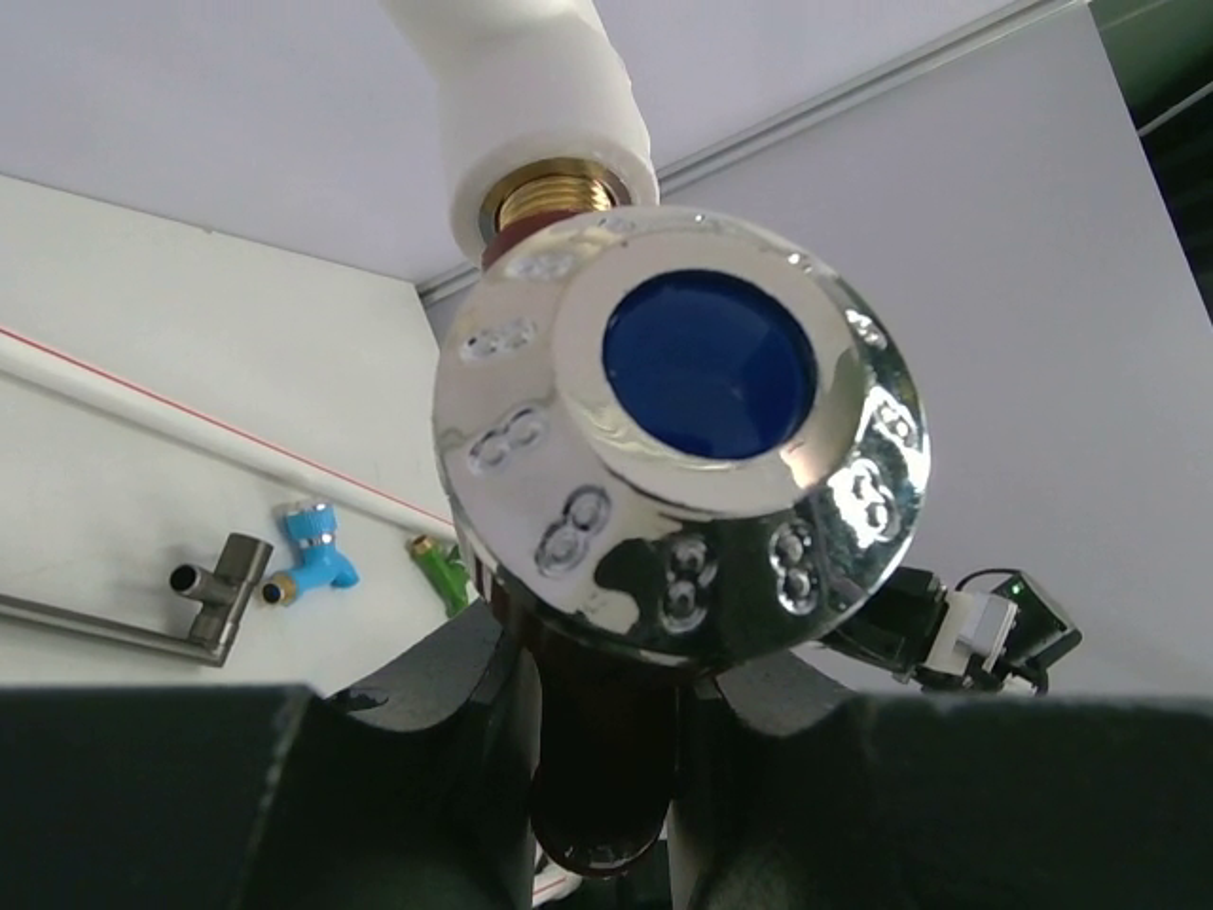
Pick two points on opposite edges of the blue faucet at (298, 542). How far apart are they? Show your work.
Physical size ≈ 6.9 cm
Edge pixels: (289, 508), (311, 588)
Apparent size = √((311 - 289)² + (588 - 508)²) = 83 px
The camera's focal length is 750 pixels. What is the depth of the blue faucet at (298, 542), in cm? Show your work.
Distance from the camera = focal length · physical size / apparent size = 750 · 6.9 / 83 = 62.3 cm
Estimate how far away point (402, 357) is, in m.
0.92
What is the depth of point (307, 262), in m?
0.80
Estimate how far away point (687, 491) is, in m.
0.07
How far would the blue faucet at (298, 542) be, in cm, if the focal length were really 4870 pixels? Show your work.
Distance from the camera = focal length · physical size / apparent size = 4870 · 6.9 / 83 = 404.9 cm
